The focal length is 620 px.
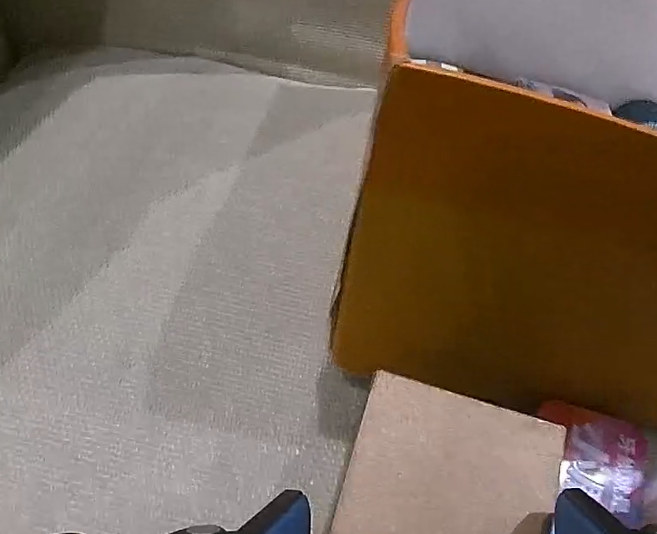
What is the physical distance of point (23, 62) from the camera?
1.183ft

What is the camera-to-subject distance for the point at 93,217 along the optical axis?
0.821 feet

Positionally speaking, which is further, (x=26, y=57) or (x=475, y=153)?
(x=26, y=57)

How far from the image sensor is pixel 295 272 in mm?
242

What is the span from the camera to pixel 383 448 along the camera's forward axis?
0.136m

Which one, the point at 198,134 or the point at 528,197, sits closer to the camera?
the point at 528,197

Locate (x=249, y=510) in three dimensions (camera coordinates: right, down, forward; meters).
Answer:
(-0.025, 0.070, 0.174)

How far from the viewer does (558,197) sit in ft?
0.446

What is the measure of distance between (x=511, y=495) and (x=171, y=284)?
5.79 inches

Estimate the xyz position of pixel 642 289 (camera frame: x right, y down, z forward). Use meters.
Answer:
(0.081, 0.004, 0.150)

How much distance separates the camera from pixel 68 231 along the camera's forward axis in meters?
0.243

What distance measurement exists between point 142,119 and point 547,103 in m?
0.234

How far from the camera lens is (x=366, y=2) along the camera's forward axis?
350 millimetres

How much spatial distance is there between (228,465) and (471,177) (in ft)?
0.365

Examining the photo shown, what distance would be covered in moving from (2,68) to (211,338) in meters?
0.287

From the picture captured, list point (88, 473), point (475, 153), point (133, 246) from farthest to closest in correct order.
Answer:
point (133, 246)
point (88, 473)
point (475, 153)

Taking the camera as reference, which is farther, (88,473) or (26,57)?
(26,57)

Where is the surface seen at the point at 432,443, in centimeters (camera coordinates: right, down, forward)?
(2.3, 4.0, 13.7)

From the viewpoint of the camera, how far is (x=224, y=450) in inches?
7.36

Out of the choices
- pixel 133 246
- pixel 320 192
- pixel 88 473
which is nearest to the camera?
pixel 88 473

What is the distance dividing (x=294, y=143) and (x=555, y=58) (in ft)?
0.483

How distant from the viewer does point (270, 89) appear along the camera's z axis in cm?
33.5

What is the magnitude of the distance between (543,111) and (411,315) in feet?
0.241
